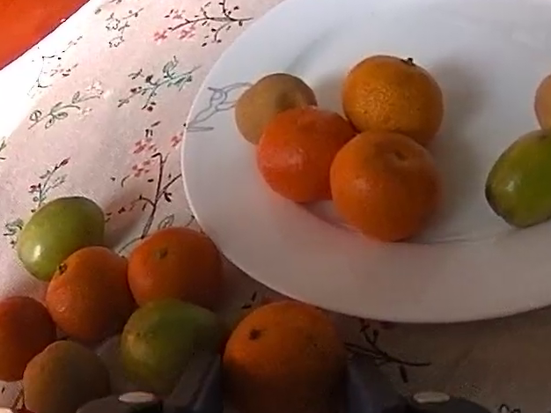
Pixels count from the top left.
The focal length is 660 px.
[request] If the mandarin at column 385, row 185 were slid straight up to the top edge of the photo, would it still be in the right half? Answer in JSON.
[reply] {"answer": "yes"}
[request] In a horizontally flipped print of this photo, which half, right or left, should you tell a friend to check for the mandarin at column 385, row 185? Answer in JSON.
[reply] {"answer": "left"}
